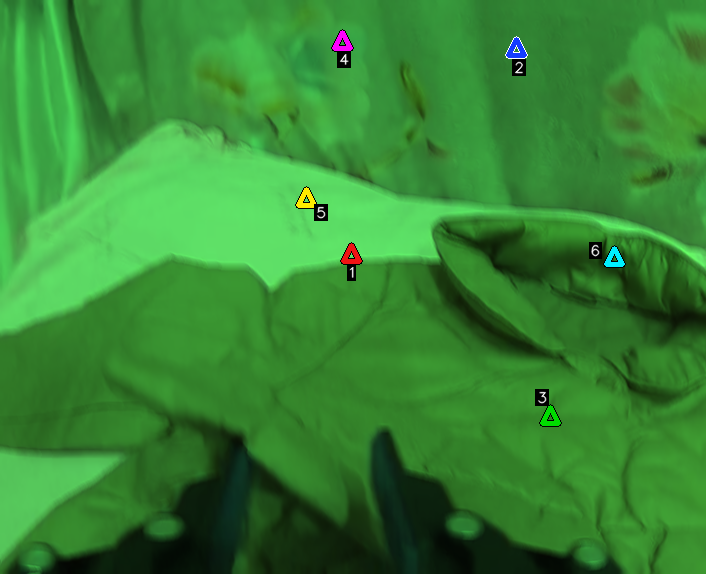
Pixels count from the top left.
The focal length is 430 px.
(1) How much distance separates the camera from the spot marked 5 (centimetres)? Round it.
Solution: 49 cm
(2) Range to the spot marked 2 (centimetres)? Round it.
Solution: 37 cm
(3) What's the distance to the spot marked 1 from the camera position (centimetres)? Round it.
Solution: 42 cm
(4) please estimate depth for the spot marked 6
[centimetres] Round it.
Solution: 31 cm
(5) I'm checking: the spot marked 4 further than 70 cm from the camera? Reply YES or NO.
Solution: NO
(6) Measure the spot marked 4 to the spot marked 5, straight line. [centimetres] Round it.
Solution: 19 cm
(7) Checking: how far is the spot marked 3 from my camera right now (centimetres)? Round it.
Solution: 24 cm
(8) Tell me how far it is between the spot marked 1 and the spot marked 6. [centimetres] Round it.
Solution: 25 cm
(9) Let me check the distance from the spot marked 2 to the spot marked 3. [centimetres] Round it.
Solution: 35 cm
